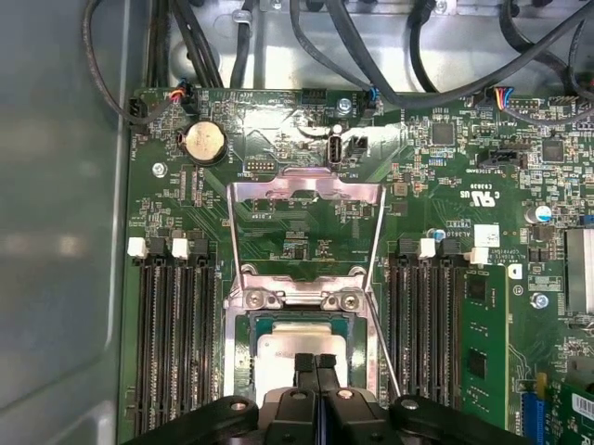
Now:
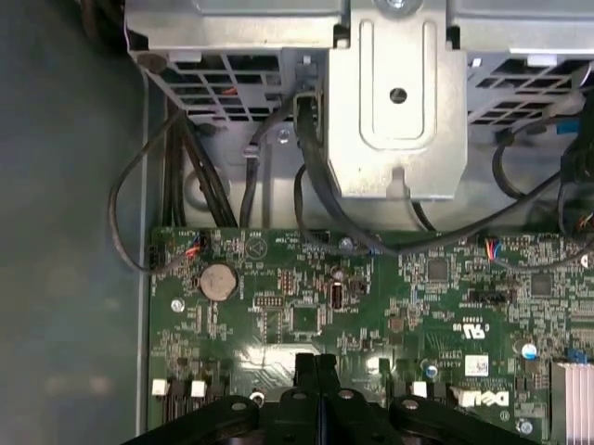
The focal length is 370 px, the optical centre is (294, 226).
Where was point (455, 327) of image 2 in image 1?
[463, 194]
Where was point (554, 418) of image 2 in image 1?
[571, 291]
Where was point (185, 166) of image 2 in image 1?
[171, 36]
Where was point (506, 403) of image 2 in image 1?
[519, 277]
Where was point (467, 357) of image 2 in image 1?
[476, 226]
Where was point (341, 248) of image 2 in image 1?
[339, 110]
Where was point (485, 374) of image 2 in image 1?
[497, 245]
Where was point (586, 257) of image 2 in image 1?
out of view
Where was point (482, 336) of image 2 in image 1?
[491, 203]
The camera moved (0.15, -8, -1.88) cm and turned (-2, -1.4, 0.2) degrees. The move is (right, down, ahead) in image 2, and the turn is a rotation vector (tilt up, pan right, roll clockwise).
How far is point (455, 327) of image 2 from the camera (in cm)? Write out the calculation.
In image 1: (463, 194)
Lens distortion: small
With the camera's turn undone = (463, 194) rotated by (2, 1.4, -0.2) degrees = (475, 180)
Disparity in y = 180 - 327 = -147 px
Pixels from centre = 180 - 226 = -46 px
Depth = (focal length * move down - pixels from centre * move ahead) / disparity = (370 * (-8) - (-46) * (-1.88)) / (-147) = (-2960 - 86.48) / (-147) = -3046.48 / (-147) = 20.7 cm
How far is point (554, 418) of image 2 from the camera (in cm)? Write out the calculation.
In image 1: (571, 291)
Lens distortion: small
With the camera's turn undone = (571, 291) rotated by (2, 1.4, -0.2) degrees = (584, 278)
Disparity in y = 278 - 418 = -140 px
Pixels from centre = 278 - 226 = 52 px
Depth = (focal length * move down - pixels from centre * move ahead) / disparity = (370 * (-8) - 52 * (-1.88)) / (-140) = (-2960 - (-97.76)) / (-140) = -2862.24 / (-140) = 20.4 cm
